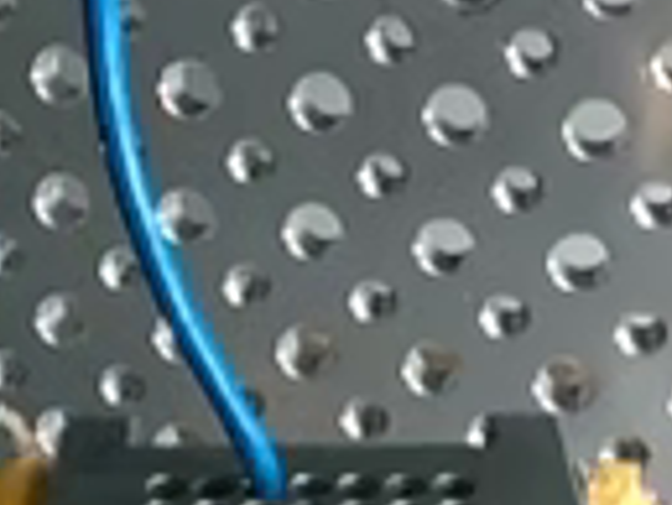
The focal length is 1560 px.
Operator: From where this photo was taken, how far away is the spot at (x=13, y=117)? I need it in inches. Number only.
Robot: 9.4
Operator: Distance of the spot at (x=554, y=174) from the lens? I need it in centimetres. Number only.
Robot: 22.7
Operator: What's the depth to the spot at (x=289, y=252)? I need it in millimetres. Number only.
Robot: 238
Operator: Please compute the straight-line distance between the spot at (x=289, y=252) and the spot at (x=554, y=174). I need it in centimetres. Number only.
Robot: 4.2
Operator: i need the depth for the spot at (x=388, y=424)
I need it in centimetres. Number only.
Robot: 24.6
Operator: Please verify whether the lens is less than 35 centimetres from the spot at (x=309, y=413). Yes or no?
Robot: Yes
